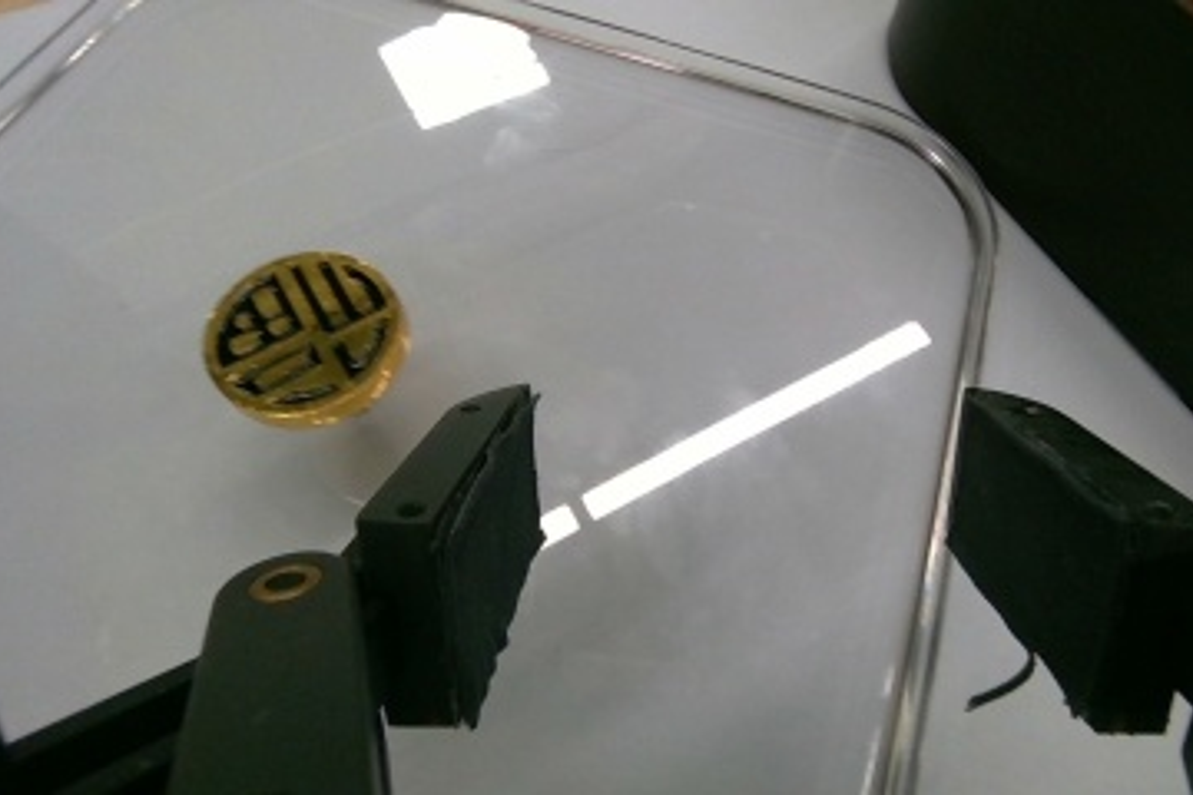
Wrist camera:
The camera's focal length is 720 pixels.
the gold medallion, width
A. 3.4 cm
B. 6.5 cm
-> A. 3.4 cm
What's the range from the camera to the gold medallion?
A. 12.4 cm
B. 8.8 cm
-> A. 12.4 cm
